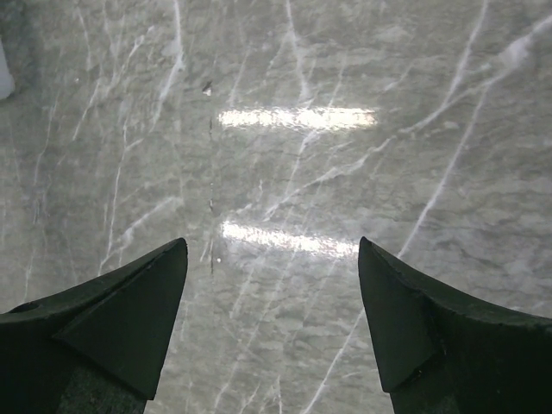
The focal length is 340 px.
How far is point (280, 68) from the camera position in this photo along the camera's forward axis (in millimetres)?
273

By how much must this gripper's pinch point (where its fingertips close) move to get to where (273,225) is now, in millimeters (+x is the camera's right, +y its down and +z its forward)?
(-3, -1, 150)

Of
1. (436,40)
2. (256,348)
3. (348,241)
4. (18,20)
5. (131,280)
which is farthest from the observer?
(18,20)

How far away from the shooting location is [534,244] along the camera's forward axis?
0.221m

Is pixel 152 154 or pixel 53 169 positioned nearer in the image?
pixel 152 154

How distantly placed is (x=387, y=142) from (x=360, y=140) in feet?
0.065

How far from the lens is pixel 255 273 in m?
0.316

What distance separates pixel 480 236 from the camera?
0.766ft

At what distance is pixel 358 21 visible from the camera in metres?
0.243

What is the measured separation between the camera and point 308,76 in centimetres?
26.5

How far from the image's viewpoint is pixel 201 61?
0.302m

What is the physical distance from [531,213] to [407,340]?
187 mm

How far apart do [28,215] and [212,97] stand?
13.18 inches

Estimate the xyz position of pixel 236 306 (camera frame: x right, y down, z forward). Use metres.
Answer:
(-0.045, 0.099, 0.332)

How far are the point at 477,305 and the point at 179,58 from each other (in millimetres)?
315

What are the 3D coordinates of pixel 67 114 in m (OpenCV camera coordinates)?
(-0.248, -0.105, 0.386)

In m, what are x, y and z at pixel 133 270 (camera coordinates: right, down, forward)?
(-0.046, 0.020, 0.105)

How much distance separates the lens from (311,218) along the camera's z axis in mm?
284

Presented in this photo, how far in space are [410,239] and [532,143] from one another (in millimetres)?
99

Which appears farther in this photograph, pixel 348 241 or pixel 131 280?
pixel 348 241

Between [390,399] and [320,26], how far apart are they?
24.7cm

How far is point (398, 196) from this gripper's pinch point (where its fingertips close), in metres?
0.139

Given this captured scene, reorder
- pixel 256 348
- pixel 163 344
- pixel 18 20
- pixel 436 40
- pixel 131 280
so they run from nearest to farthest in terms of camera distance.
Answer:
pixel 131 280 → pixel 163 344 → pixel 436 40 → pixel 256 348 → pixel 18 20

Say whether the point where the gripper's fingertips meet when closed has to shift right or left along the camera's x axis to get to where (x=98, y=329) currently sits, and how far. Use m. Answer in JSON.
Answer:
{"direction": "left", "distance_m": 0.038}

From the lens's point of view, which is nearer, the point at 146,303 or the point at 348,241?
the point at 146,303

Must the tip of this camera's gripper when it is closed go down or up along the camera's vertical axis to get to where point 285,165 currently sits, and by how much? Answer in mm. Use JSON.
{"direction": "up", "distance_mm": 52}

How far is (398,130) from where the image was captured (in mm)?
244
